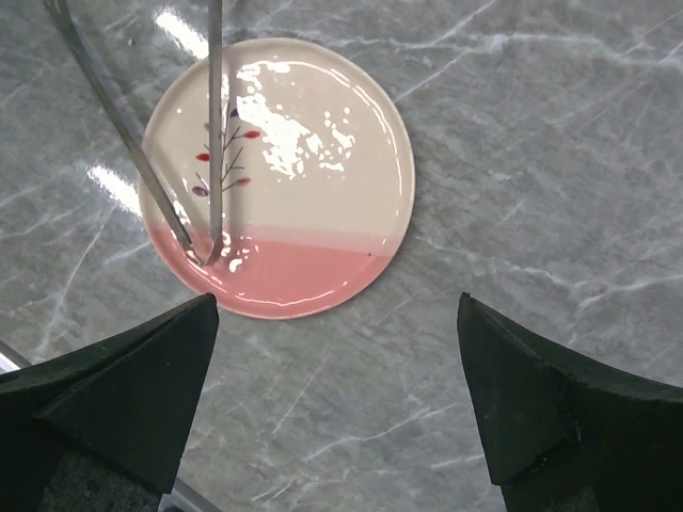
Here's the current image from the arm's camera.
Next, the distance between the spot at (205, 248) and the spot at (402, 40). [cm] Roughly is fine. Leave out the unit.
22

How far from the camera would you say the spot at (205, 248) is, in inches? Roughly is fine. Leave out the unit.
13

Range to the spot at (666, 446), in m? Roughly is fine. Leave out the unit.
0.05

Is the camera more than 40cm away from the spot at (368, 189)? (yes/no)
no

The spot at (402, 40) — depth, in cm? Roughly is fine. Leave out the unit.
32

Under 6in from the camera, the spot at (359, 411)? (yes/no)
no

